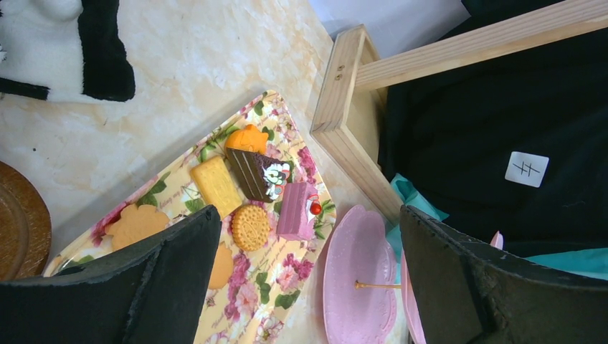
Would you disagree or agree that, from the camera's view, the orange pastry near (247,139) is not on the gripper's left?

disagree

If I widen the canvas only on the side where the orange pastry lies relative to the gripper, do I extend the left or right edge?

left

